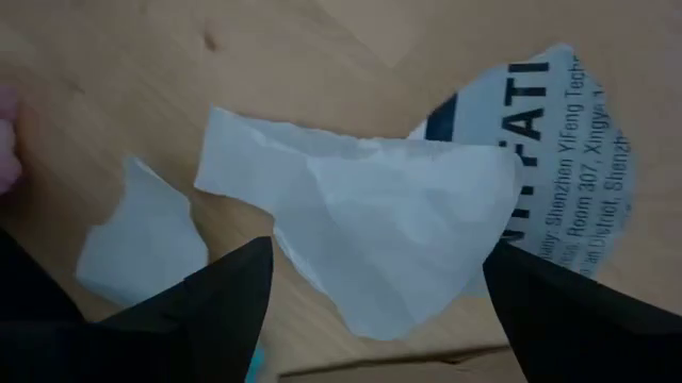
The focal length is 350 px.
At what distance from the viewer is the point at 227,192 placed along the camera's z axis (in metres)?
0.144

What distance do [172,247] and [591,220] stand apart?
16.5 centimetres

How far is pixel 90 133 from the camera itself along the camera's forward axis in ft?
0.525

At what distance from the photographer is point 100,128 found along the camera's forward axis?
15.8cm

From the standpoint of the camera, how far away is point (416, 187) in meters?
0.115

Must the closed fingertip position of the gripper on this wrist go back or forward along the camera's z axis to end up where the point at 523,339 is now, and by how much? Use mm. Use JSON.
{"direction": "back", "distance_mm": 25}

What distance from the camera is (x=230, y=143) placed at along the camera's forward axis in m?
0.139

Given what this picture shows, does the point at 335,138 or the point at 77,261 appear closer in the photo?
the point at 335,138

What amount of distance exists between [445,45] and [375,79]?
0.026m

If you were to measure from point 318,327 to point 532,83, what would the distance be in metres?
0.121

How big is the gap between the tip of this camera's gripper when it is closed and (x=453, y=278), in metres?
0.028

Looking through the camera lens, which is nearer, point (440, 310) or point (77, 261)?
point (440, 310)

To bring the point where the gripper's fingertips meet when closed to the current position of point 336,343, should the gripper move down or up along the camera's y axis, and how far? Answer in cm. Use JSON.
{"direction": "down", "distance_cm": 4.4}

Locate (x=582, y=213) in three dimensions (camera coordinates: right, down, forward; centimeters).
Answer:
(7.8, 0.6, 11.2)

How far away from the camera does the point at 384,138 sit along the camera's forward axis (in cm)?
12.2

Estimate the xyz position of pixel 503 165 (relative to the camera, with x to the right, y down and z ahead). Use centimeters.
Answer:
(4.9, -0.9, 10.6)

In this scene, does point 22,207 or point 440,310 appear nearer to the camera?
point 440,310

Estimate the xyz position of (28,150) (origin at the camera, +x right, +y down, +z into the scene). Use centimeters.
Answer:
(-15.9, -2.2, 17.1)

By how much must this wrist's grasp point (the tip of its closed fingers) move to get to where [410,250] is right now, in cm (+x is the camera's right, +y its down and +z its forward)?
(1.3, 0.1, 0.9)

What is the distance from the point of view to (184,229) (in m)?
0.152

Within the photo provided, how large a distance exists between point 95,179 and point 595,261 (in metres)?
0.211

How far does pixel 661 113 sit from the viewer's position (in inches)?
4.01

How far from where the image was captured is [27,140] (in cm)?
17.0

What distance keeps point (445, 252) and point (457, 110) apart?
48 millimetres

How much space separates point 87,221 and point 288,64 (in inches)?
5.10
